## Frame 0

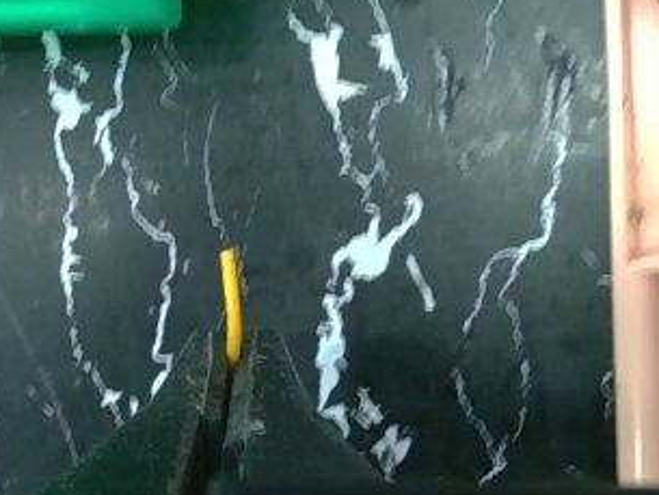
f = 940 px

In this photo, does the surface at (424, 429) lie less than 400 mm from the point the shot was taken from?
Yes
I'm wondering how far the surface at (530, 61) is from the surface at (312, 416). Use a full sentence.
The surface at (530, 61) lies at a distance from the surface at (312, 416) of about 102 mm.
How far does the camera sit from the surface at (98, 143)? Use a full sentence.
The z-distance from the camera to the surface at (98, 143) is 215 mm.
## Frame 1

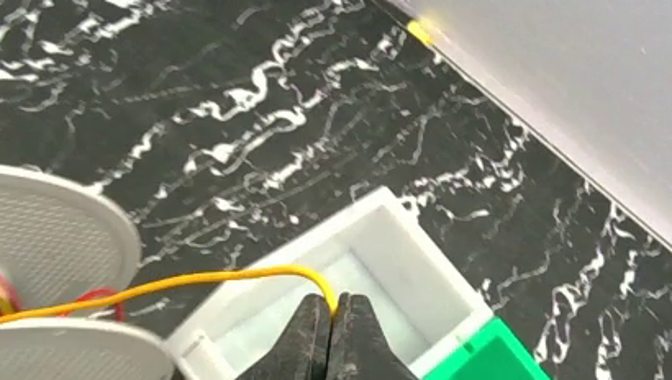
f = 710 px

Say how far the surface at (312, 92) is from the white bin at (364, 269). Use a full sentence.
From the surface at (312, 92) to the white bin at (364, 269) it is 176 mm.
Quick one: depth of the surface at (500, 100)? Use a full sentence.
The surface at (500, 100) appears at a camera distance of 709 mm.
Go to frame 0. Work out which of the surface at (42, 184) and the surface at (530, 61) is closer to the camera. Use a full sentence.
Of the surface at (42, 184) and the surface at (530, 61), the lower depth value goes to the surface at (530, 61).
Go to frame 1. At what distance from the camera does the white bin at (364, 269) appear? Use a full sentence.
The distance between the lens and the white bin at (364, 269) is 556 mm.
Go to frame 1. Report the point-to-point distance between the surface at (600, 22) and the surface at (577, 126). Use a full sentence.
The distance of the surface at (600, 22) from the surface at (577, 126) is about 112 mm.
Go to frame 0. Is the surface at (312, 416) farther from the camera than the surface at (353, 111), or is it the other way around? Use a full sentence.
From the camera's viewpoint, the farther of the surface at (312, 416) and the surface at (353, 111) is the surface at (353, 111).
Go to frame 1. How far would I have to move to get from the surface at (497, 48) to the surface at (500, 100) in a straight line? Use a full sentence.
The segment joining the surface at (497, 48) and the surface at (500, 100) has a length of 51 mm.
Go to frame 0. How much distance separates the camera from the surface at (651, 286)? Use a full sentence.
The camera is separated from the surface at (651, 286) by 136 mm.
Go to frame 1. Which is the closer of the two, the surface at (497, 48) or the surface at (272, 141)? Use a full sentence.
Checking the surface at (497, 48) against the surface at (272, 141), the one with less depth is the surface at (272, 141).
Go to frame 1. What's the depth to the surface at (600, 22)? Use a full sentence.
The depth of the surface at (600, 22) is 621 mm.
